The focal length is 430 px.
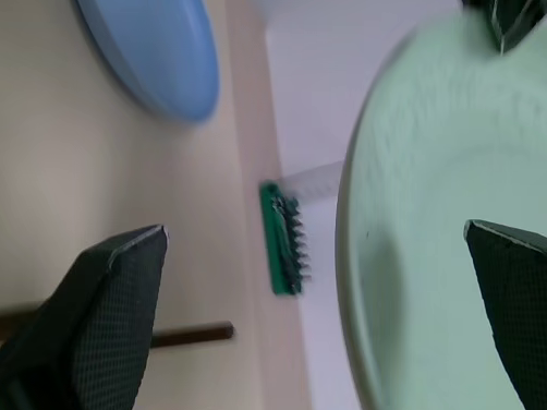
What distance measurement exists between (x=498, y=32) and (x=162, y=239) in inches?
4.61

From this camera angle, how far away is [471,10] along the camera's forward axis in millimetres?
136

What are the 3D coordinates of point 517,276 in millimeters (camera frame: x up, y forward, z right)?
(-14, 83, 47)

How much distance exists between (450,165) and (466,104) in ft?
0.08

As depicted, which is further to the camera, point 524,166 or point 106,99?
point 106,99

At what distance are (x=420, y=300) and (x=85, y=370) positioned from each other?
9.1 cm

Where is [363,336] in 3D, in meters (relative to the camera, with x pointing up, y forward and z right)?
(-0.027, 0.089, 0.019)

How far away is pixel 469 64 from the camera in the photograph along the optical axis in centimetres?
15.4

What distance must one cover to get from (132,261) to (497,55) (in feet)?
0.50

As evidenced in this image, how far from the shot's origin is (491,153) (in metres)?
0.17

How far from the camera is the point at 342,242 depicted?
96mm

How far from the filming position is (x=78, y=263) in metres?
0.07

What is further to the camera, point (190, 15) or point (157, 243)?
point (190, 15)

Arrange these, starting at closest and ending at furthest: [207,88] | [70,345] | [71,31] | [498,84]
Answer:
[70,345]
[498,84]
[71,31]
[207,88]

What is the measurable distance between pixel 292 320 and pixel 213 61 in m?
0.36

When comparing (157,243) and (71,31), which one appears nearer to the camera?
(157,243)

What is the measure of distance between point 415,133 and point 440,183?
22mm

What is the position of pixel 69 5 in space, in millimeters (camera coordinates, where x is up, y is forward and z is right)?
(129, 278, -132)

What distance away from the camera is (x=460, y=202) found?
0.505ft

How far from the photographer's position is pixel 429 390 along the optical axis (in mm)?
110

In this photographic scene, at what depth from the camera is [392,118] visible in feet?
0.42

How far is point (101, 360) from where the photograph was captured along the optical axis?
0.07 meters

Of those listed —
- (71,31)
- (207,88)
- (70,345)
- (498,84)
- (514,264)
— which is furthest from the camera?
(207,88)
